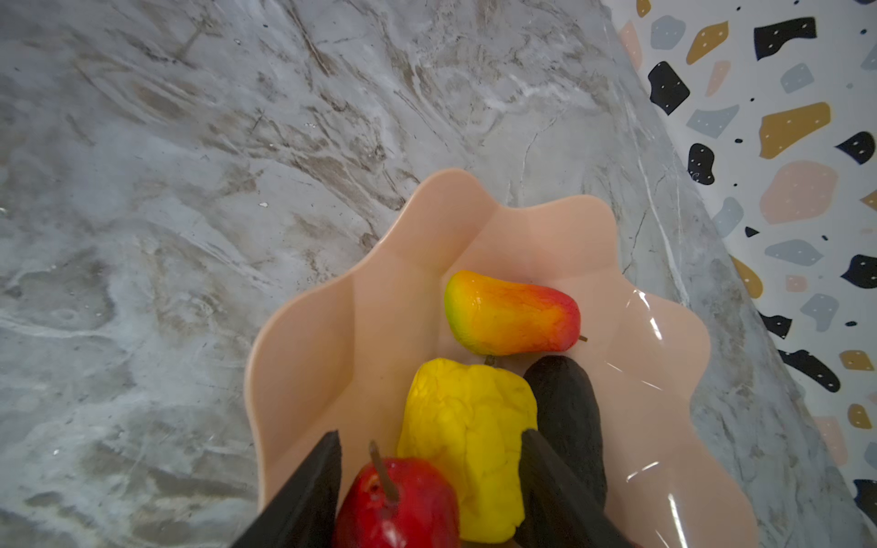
Sweeping your eyes across the image from right to left, which do you reach first, the red fruit near (x=403, y=505) or the avocado?
1: the avocado 2: the red fruit
1
Suppose the frame gets spun around a half turn. Would the avocado then be to the left or right of the red fruit near (x=403, y=505)?
1: right 2: left
2
At a constant speed, which of the yellow fruit near (x=469, y=427) or the red fruit near (x=403, y=505) would the camera reach sooner if heading straight for it?
1: the yellow fruit 2: the red fruit
2
Cropping in from just one edge, from which edge, bottom or top, would the yellow fruit near (x=469, y=427) survive longer than the mango?
1: top 2: bottom
1
To focus on the red fruit near (x=403, y=505) instead of the avocado, should a photographer set the lens nearer or farther?
1: farther 2: nearer
2
